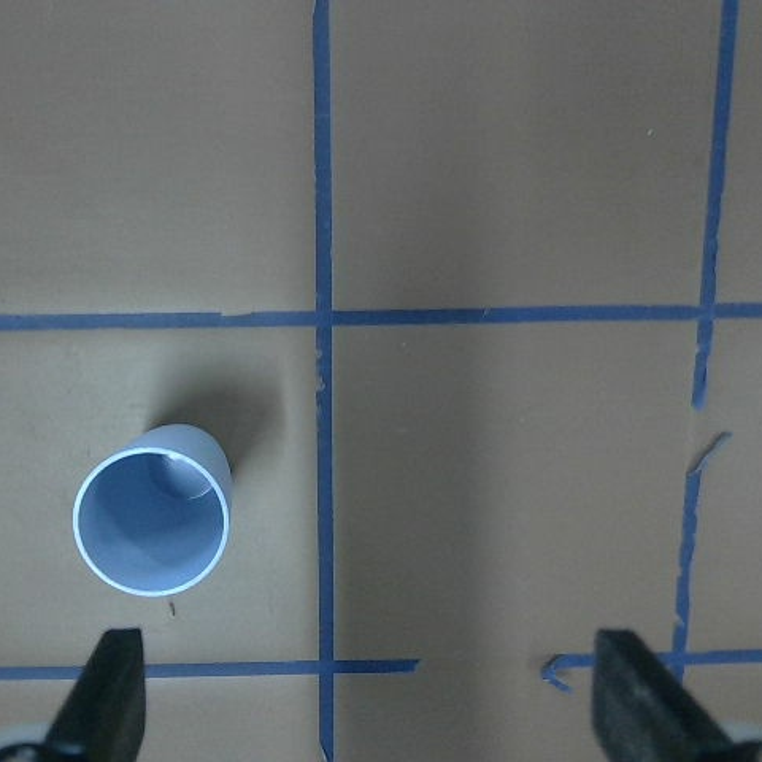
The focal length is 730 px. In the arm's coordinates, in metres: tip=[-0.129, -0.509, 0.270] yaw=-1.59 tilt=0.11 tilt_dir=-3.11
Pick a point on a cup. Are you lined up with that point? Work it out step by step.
Cup: at (151, 515)
Going straight down, the gripper lands at: (324, 379)
Gap right in the picture ~ -0.102 m
Gap up in the picture ~ -0.074 m
Picture right, in the arm's axes = (cos(yaw), sin(yaw)) = (cos(-1.59), sin(-1.59)) = (-0.019, -1.000)
Picture up, in the arm's axes = (-sin(yaw), cos(yaw)) = (1.000, -0.019)
Move = gap right * picture right + gap up * picture up = -0.102 * (-0.019, -1.000) + (-0.074) * (1.000, -0.019) = (-0.072, 0.103) m
New position = tip + move = (-0.129, -0.509) + (-0.072, 0.103) = (-0.201, -0.406) m
Length of the move = sqrt((-0.072)**2 + 0.103**2) = 0.126 m
Lined up (within 0.02 m)? 0.126 >= 0.02, so no
